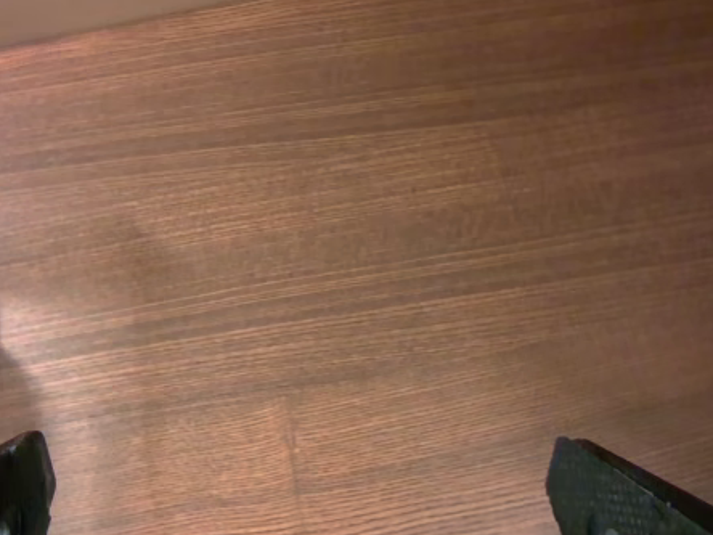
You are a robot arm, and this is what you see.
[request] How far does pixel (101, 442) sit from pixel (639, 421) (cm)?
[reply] approx 31.8 cm
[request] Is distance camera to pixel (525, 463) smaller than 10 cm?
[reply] no
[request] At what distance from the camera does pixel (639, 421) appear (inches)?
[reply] Maybe 12.6 in.
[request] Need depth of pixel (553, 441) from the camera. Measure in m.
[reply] 0.314 m, roughly.
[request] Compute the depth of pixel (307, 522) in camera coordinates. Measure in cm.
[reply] About 29.1 cm.
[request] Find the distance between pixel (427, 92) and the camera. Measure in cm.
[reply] Around 37.6 cm.
